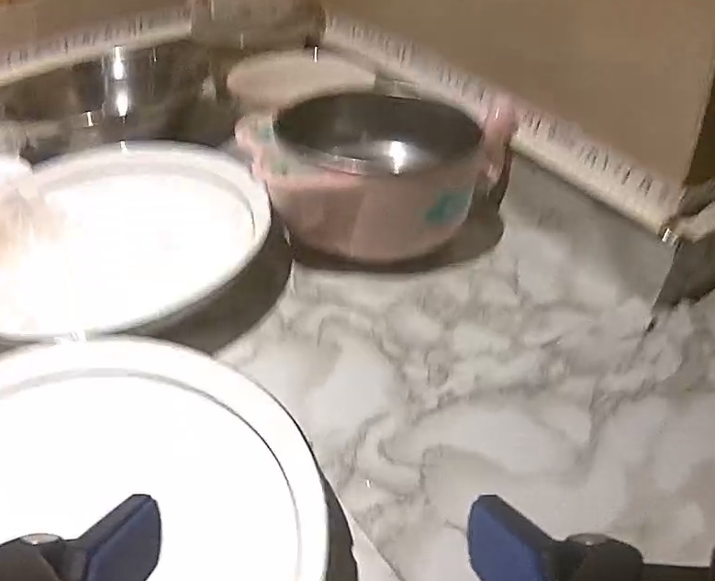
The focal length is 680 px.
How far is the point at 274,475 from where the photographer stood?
24.7 centimetres

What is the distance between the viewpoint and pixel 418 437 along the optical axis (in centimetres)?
29.8

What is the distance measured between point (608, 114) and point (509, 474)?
219 millimetres

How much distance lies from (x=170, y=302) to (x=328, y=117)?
0.176 meters

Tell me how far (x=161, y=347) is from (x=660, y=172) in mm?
279

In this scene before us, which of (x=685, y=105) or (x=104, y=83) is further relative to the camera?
(x=104, y=83)

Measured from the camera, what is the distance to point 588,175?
0.387 m

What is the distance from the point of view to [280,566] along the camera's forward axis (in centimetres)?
21.8

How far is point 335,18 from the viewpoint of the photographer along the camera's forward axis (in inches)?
23.38

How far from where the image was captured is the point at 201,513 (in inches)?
9.74

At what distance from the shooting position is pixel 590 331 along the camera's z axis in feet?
1.176

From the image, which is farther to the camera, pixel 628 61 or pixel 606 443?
pixel 628 61

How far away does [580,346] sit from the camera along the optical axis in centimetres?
34.9

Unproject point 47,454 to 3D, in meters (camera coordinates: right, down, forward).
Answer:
(-0.133, 0.069, 0.266)

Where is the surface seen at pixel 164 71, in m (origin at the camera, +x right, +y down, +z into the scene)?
(-0.160, -0.187, 0.541)

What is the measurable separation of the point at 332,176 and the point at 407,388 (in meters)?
0.114

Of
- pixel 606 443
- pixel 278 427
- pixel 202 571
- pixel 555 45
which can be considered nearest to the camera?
pixel 202 571

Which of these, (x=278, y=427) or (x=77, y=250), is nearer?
(x=278, y=427)

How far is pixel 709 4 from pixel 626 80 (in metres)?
0.074

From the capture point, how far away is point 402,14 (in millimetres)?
511

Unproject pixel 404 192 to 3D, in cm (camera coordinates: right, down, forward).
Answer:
(2.4, -5.1, 35.1)

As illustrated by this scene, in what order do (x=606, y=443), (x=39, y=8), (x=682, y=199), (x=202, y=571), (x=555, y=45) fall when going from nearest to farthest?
(x=202, y=571) < (x=606, y=443) < (x=682, y=199) < (x=555, y=45) < (x=39, y=8)

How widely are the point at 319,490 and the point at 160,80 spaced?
425 mm
